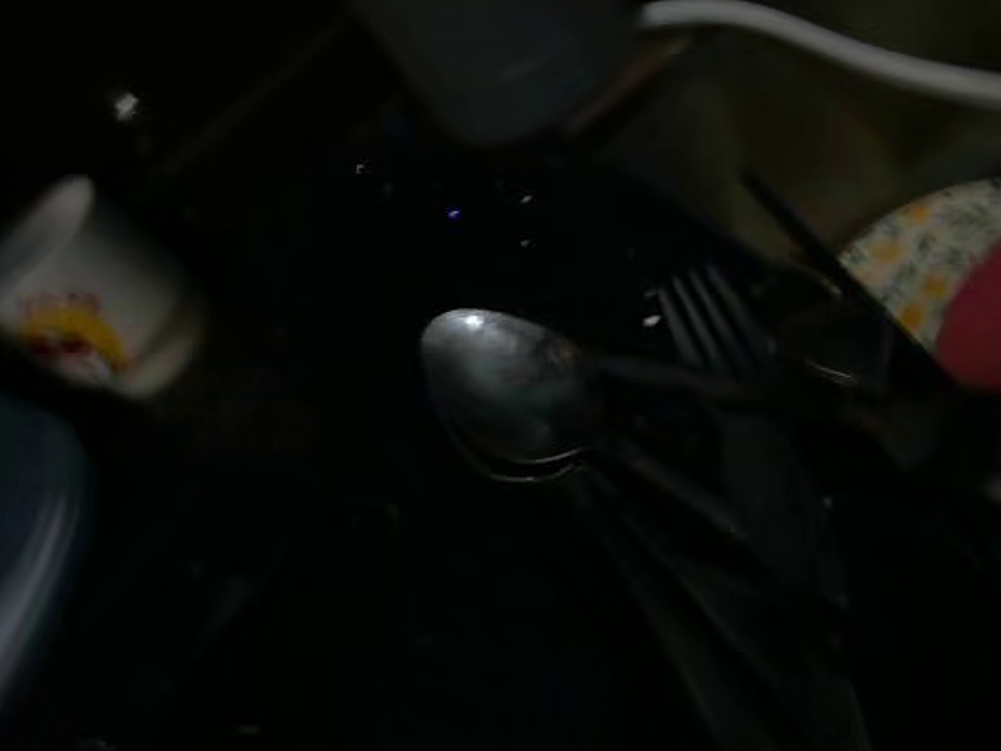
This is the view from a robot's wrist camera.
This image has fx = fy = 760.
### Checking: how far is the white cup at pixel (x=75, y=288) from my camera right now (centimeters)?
34 cm.

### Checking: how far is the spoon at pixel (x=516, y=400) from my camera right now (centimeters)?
25 cm.

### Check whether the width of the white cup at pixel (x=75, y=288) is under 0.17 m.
Yes.

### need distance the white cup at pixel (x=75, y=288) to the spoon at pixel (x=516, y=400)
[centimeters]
23 cm.

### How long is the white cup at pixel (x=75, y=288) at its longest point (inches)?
4 in.

